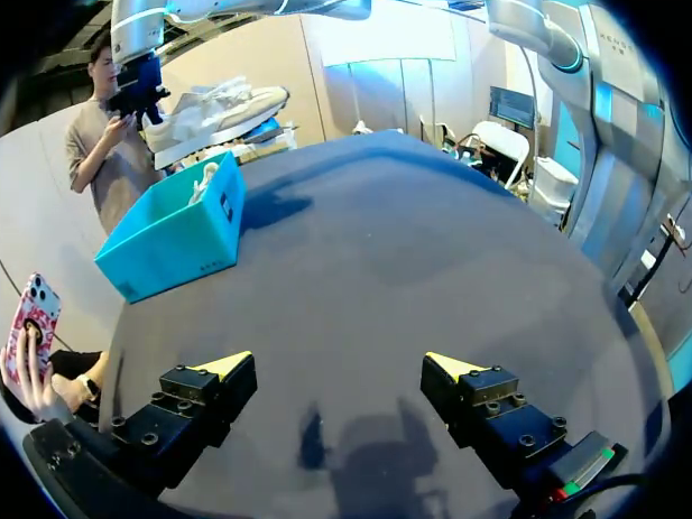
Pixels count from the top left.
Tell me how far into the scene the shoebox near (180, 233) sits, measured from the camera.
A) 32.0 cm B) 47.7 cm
A)
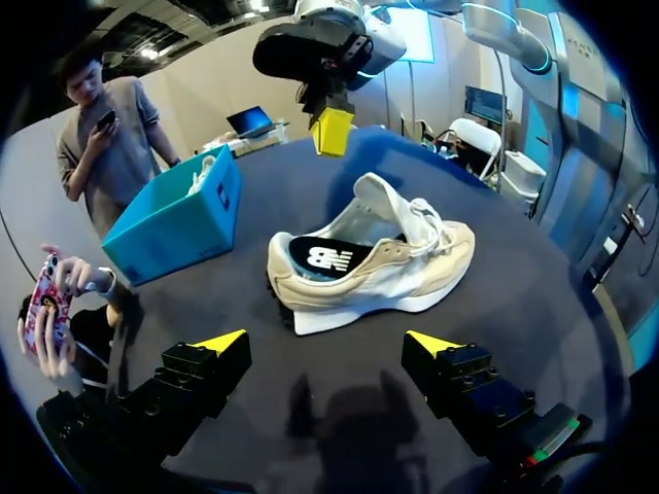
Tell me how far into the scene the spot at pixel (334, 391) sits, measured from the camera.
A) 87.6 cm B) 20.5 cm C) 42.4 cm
B)
